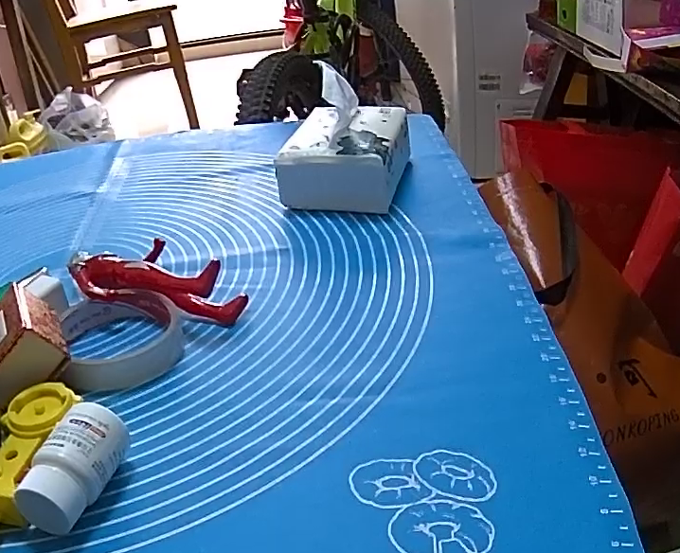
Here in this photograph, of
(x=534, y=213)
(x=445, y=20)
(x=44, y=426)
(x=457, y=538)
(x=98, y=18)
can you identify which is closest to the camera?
(x=457, y=538)

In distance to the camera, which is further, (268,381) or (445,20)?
(445,20)

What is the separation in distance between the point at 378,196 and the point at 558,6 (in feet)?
2.884

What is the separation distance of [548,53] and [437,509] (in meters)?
1.299

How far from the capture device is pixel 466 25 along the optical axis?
153.9cm

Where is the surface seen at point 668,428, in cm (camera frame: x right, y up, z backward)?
(37.9, -14.8, -73.5)

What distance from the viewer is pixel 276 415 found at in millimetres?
371

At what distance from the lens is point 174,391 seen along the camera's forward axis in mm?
392

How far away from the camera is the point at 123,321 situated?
1.515 feet

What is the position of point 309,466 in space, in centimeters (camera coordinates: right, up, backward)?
(-1.4, -9.2, -33.7)

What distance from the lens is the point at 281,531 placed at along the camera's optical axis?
0.302m

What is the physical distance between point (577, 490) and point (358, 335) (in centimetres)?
16.6

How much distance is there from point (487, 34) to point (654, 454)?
1.093 meters

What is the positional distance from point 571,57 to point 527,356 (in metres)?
1.047

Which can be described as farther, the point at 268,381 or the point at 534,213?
the point at 534,213

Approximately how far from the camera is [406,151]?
653mm

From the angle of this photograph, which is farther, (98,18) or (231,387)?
(98,18)

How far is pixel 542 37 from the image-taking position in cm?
141.3

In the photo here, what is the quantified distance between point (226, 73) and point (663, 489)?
250.8 centimetres

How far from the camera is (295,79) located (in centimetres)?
99.3

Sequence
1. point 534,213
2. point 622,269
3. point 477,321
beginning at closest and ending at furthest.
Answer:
point 477,321 → point 534,213 → point 622,269

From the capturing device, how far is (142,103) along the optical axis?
8.017 ft

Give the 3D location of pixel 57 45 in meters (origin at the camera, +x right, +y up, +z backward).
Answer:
(-0.850, 0.779, -2.069)
